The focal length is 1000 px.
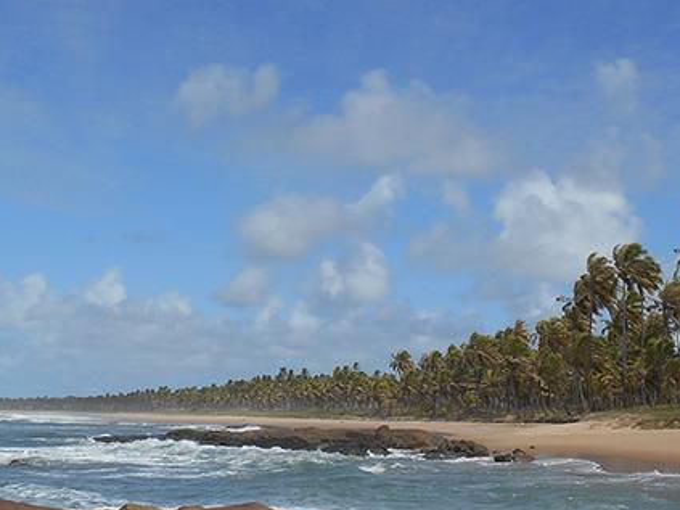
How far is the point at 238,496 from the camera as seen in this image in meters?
30.4

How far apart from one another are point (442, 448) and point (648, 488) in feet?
94.6

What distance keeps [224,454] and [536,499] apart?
110 feet

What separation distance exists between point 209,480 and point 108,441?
37594 mm

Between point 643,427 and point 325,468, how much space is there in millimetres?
30865

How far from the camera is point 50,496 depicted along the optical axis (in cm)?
2817

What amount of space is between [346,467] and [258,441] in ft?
80.6

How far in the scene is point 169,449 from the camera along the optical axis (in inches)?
2468

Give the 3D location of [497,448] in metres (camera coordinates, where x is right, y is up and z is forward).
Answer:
(9.84, -11.97, 61.30)

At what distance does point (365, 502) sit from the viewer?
27997 millimetres

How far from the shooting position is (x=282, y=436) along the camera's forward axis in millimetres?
71822

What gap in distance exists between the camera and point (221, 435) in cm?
7731

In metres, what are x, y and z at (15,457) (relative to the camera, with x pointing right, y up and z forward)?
(-15.72, -10.00, 52.65)

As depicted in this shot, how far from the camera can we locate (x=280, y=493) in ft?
101

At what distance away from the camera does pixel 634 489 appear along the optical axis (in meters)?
29.6

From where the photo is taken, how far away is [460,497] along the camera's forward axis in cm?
2926

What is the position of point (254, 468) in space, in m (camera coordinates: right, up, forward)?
(-3.50, -9.28, 44.61)

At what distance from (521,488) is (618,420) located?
44.3 meters
